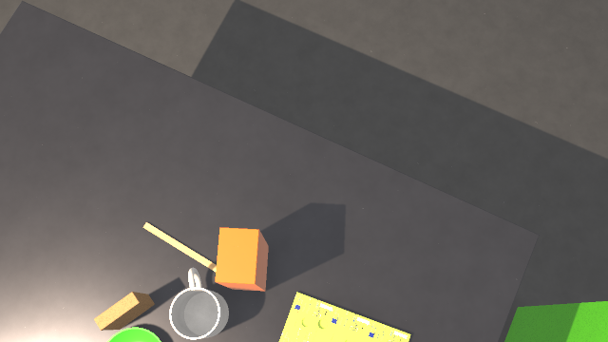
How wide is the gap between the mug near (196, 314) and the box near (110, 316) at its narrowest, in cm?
5.2 cm
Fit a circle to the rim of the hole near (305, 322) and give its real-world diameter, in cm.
1.6 cm
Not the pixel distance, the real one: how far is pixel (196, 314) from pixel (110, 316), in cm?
15.3 cm
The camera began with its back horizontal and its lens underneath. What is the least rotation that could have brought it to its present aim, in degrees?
14°
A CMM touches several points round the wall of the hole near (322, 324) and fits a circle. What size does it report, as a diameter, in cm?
1.7 cm
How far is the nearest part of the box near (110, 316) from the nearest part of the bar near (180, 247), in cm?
9.4 cm
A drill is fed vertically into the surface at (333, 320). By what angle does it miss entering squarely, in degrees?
0°
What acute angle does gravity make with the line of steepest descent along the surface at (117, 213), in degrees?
90°
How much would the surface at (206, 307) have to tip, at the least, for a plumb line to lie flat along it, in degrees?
90°
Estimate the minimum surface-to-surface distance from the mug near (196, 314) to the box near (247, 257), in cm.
2.2 cm
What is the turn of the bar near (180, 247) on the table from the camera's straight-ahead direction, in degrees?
57°
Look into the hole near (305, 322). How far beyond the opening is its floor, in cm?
0.5 cm
